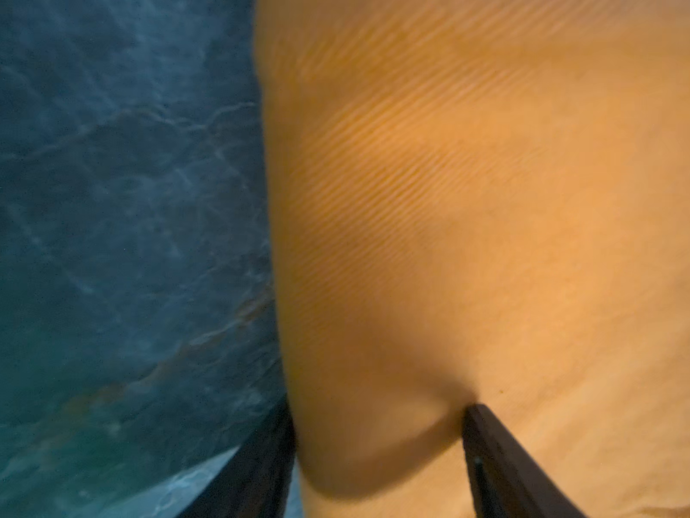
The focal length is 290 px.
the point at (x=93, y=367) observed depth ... 80 mm
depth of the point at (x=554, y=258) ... 75 mm
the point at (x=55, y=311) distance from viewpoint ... 75 mm
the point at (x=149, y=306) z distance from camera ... 80 mm
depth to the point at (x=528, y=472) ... 60 mm
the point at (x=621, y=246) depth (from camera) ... 76 mm
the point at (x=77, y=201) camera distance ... 70 mm
